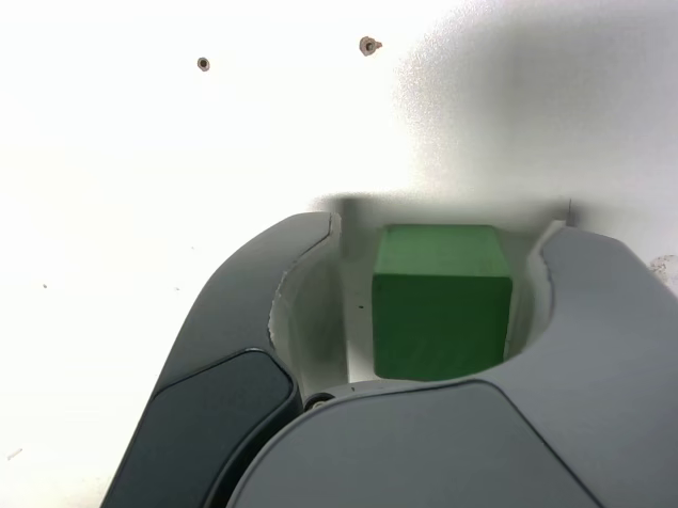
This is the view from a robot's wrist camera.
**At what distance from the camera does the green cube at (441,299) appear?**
~11.9 cm.

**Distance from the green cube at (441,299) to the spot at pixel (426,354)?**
~1.9 cm.

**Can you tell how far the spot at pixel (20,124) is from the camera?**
~16.6 cm.

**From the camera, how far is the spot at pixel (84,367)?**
~22.3 cm.

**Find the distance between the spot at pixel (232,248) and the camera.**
~17.4 cm.

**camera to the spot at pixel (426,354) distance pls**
~12.5 cm.

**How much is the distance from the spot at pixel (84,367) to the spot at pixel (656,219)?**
~26.9 cm.

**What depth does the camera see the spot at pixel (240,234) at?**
~17.0 cm.

